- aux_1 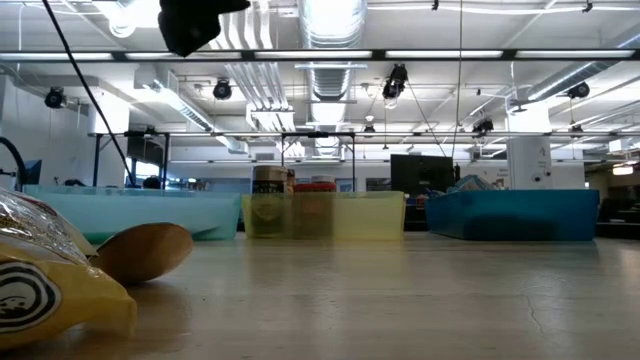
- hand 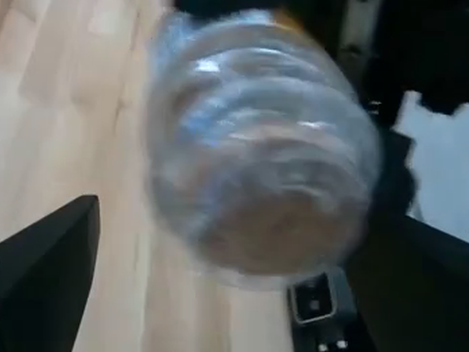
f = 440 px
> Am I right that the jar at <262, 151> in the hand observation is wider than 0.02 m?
Yes.
